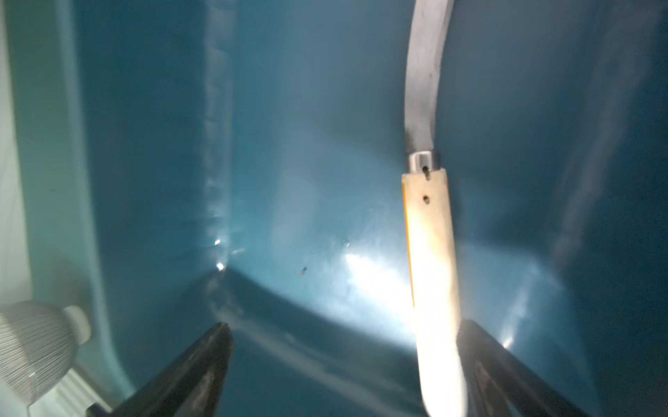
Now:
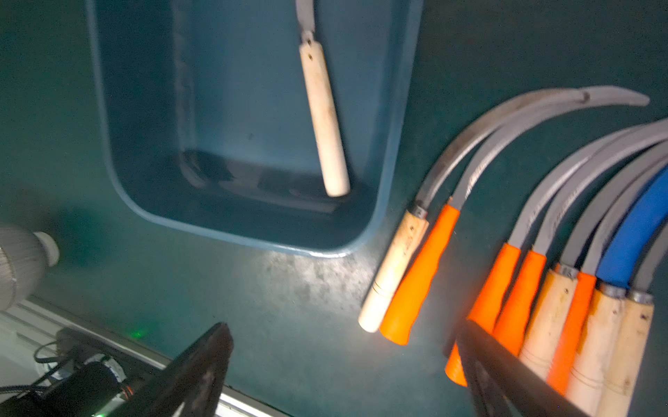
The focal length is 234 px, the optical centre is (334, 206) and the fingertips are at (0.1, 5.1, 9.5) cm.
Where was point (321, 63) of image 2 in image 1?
[445, 208]
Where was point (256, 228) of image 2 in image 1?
out of view
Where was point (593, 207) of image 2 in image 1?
out of view
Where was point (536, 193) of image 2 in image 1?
out of view
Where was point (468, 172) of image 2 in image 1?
out of view
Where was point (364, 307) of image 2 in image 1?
out of view
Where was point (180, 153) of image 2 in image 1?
[205, 279]
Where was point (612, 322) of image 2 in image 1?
out of view
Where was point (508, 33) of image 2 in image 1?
out of view
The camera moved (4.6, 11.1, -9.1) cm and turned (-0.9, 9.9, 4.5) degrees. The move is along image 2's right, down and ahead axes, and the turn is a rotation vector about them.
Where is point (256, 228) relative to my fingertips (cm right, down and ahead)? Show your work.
In image 1: out of view, so can't triangulate
Depth ≈ 21.1 cm
Right of the camera ≈ -7.1 cm
Down from the camera ≈ 1.8 cm
Offset = (right, down, depth) − fingertips = (-7.1, 1.8, 21.1) − (0.1, 5.1, 9.5) = (-7.2, -3.3, 11.6) cm
Between the fingers? no
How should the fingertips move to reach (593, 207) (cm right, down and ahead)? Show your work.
In image 1: out of view, so can't triangulate
Depth ≈ 20.3 cm
Right of the camera = (x − centre x) × depth / focal length = (593 − 334) × 20.3 / 234 = 22.5 cm
Down from the camera = (y − centre y) × depth / focal length = (207 − 206) × 20.3 / 234 = 0.1 cm
Offset = (right, down, depth) − fingertips = (22.5, 0.1, 20.3) − (0.1, 5.1, 9.5) = (22.4, -5.0, 10.8) cm
Between the fingers? no
